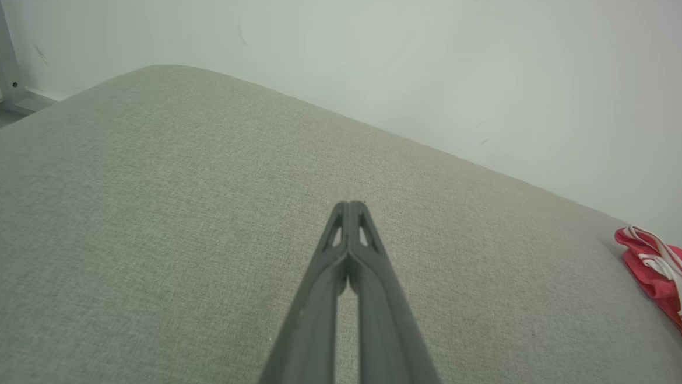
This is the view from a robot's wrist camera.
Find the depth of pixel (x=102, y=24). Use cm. 55.2 centimeters
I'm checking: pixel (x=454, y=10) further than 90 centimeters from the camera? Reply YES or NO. NO
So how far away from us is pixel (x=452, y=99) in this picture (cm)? 59.8 centimeters
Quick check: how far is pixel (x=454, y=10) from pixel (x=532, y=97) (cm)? 25.2 centimeters
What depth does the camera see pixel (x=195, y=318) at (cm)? 17.3 centimeters
